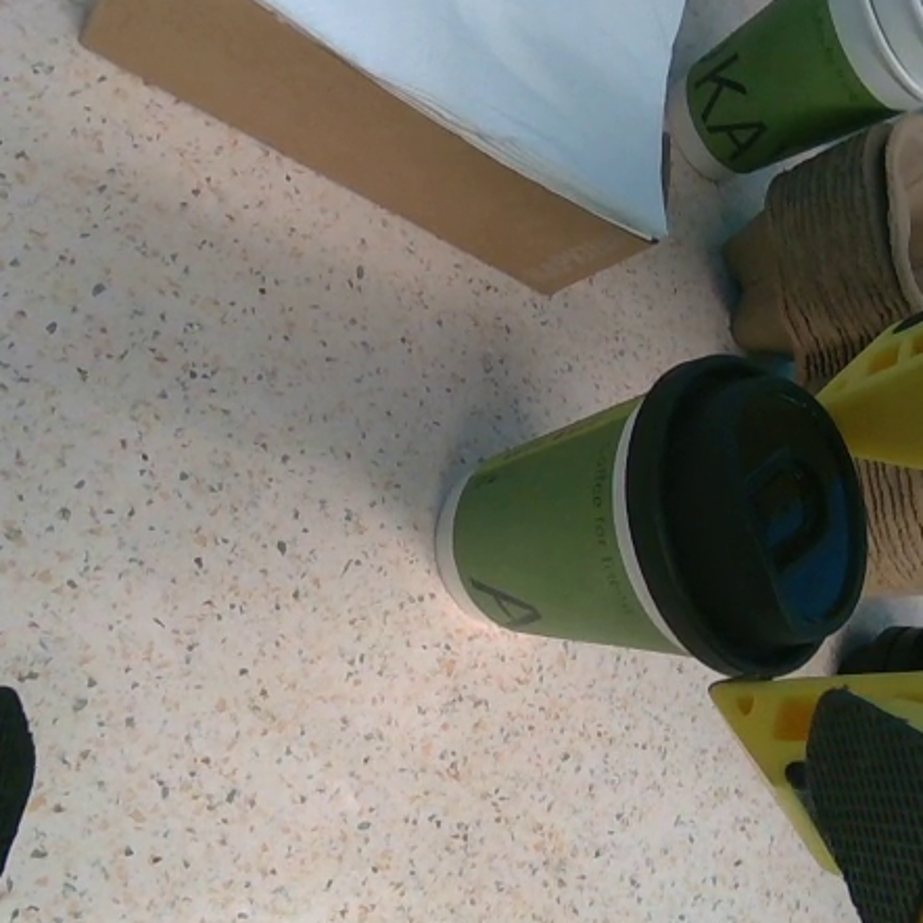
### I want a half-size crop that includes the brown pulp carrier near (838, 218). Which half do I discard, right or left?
left

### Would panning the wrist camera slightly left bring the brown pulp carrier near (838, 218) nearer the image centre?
no

